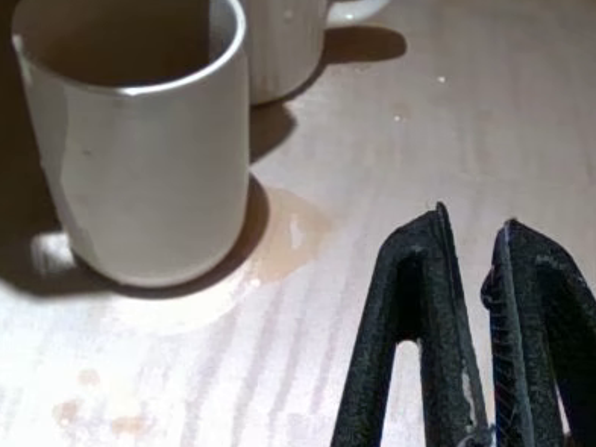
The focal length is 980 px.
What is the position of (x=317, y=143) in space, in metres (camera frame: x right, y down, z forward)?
(0.010, -0.036, 0.443)

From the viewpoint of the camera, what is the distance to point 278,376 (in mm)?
355

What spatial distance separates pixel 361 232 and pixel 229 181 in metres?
0.072

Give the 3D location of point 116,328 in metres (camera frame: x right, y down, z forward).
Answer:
(-0.066, 0.039, 0.370)

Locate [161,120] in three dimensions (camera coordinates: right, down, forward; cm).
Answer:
(-4.2, -3.2, 31.4)

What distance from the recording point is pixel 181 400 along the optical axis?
34.8cm

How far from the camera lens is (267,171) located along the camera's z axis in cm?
43.0

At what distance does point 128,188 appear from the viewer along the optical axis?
335 millimetres

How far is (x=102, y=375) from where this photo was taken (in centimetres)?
35.5

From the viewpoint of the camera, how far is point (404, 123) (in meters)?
0.454

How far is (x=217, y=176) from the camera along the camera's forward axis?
348mm

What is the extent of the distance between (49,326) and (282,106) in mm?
154

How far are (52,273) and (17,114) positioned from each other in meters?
0.099

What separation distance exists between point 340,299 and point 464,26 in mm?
197

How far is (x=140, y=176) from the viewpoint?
330 millimetres

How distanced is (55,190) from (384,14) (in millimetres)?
229

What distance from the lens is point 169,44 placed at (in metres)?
0.364
